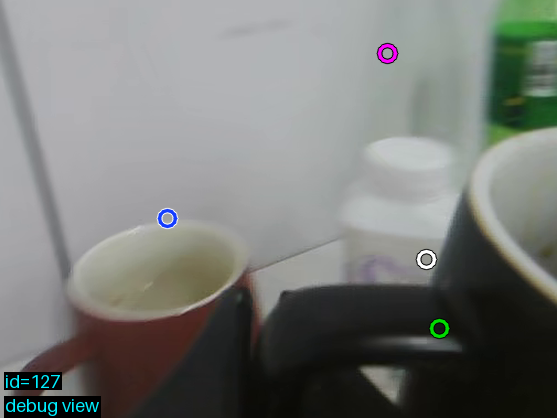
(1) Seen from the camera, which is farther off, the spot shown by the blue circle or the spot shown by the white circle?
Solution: the spot shown by the blue circle
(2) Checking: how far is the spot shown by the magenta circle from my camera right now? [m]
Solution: 0.388 metres
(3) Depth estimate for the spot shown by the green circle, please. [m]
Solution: 0.078 metres
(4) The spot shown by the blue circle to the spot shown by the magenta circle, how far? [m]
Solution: 0.195 metres
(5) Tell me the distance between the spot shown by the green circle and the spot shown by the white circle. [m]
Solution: 0.174 metres
